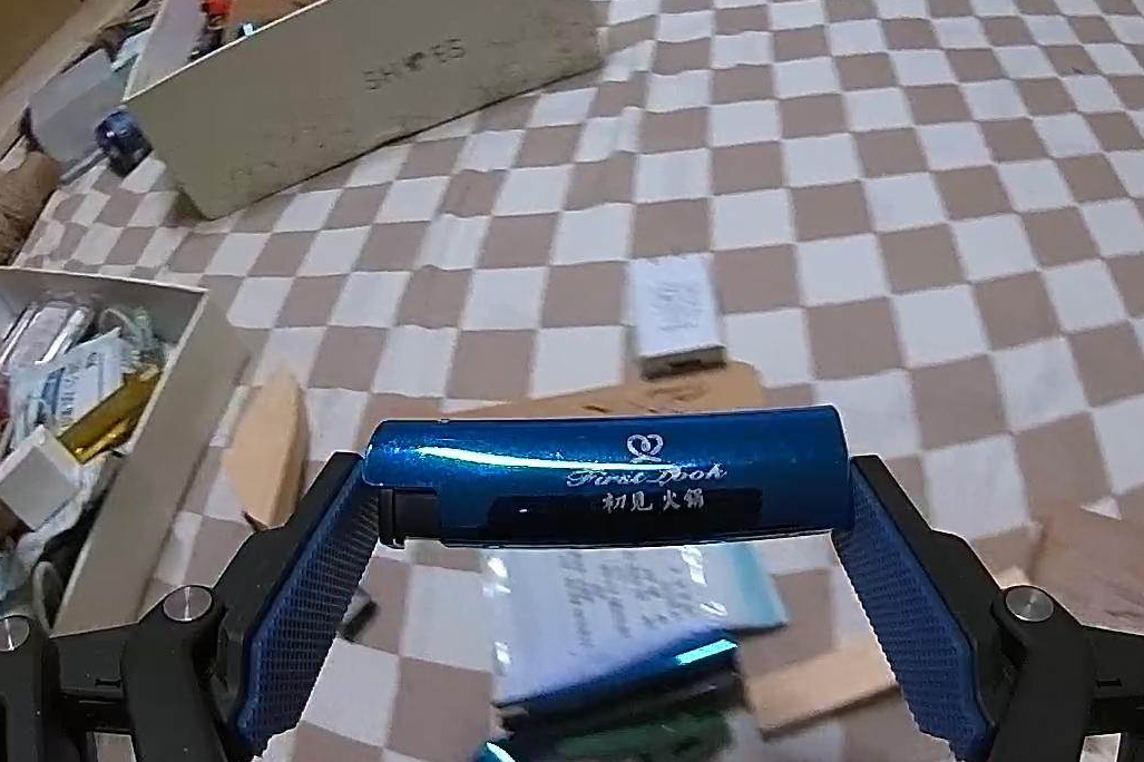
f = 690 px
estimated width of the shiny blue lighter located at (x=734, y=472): 0.8 inches
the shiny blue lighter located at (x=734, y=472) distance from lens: 4.0 inches
